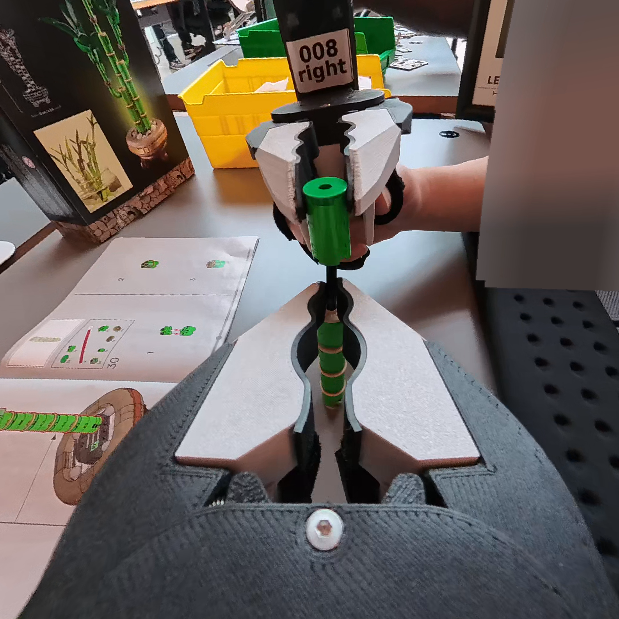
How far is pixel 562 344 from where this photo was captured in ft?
0.745

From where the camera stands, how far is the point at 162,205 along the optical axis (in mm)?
446

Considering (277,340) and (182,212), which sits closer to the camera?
(277,340)

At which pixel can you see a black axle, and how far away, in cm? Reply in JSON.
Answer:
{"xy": [331, 281], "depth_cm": 13.3}

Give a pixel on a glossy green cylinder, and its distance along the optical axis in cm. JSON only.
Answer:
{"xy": [326, 212], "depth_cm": 10.9}

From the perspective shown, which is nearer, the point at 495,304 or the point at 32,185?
the point at 495,304

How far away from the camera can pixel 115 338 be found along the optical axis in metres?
0.288

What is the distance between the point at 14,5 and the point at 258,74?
364 mm

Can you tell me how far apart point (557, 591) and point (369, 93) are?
0.752 feet

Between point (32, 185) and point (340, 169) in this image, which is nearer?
point (340, 169)

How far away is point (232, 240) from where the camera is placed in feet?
1.240

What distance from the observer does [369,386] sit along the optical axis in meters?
0.079

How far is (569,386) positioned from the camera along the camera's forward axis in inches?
7.81

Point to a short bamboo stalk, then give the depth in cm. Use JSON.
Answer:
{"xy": [331, 362], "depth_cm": 17.4}

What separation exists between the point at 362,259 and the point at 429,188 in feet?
0.328

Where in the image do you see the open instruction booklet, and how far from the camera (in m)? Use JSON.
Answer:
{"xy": [154, 301], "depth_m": 0.320}

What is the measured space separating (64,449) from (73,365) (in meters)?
0.074

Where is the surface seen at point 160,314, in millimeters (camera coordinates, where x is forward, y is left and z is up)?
(306, 136, -5)

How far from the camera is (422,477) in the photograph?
6.0 cm

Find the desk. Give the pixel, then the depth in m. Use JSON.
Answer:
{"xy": [202, 200], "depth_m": 0.448}

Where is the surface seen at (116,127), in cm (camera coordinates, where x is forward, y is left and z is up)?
(37.9, 21.6, 20.7)

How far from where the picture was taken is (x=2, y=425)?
0.773ft
